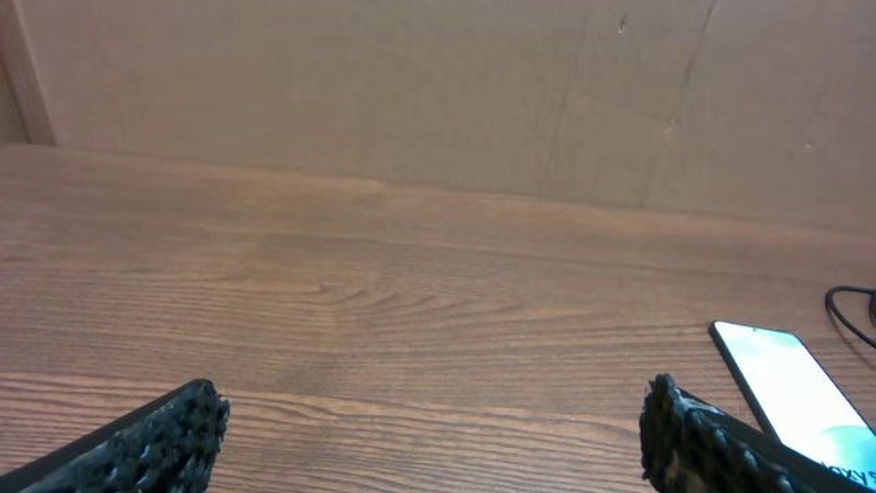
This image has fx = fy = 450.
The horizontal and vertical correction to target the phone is 26.6 cm to the right and 17.6 cm down.
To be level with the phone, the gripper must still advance 16.1 cm.
